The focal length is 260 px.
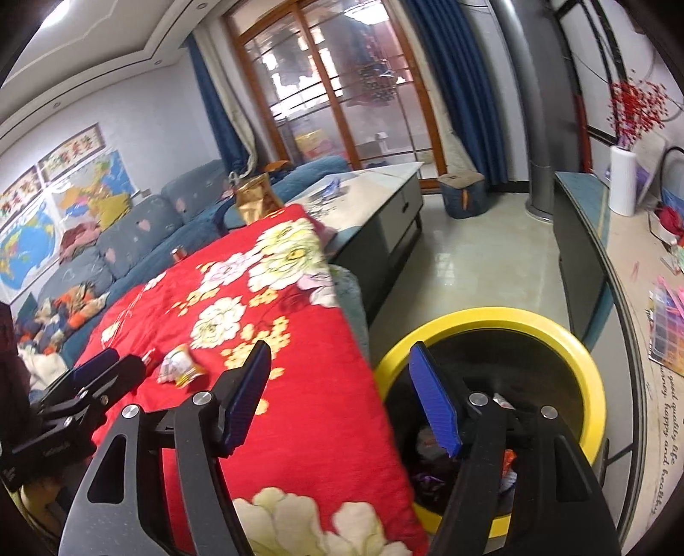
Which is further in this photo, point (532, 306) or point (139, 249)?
point (139, 249)

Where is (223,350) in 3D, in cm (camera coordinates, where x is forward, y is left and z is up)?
(31.9, 15.6, -9.3)

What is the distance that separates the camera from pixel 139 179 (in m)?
2.223

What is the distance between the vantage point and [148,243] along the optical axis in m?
2.110

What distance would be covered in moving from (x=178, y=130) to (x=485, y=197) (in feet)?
11.640

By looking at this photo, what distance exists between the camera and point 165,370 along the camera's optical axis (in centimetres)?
28.8

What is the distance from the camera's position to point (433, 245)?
143.1 cm

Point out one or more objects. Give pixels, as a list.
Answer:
- yellow-rimmed bin [589,385]

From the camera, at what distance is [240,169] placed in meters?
2.428

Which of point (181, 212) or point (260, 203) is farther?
point (181, 212)

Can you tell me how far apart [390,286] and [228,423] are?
1202mm

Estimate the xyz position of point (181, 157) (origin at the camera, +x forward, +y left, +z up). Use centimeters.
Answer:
(265.3, 204.0, 158.9)

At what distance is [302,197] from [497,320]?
131.0cm

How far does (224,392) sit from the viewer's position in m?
0.083

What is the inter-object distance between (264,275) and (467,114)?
168.6cm

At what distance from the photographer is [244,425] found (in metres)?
0.080

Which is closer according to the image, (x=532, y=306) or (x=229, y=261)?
(x=229, y=261)

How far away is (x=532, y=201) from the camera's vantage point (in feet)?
4.250
